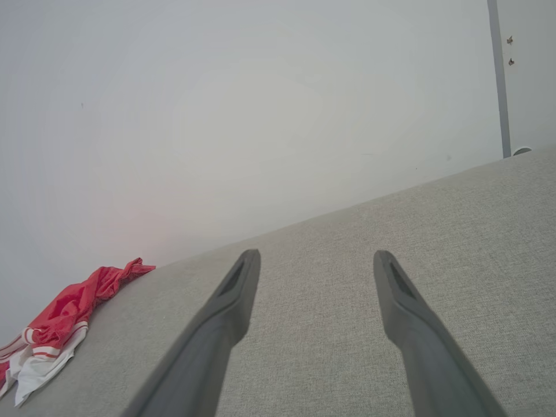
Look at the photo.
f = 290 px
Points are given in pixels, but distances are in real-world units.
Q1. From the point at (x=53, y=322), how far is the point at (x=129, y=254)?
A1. 12.7 inches

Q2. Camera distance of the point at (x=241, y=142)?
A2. 23.1 inches

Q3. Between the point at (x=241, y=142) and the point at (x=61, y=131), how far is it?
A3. 14.7 inches

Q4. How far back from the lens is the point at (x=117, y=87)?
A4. 22.2 inches

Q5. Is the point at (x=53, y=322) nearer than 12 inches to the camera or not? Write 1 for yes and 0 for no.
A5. 0

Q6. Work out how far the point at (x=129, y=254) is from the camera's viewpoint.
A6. 30.8 inches

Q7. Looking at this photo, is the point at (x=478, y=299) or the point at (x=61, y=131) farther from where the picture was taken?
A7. The point at (x=61, y=131)

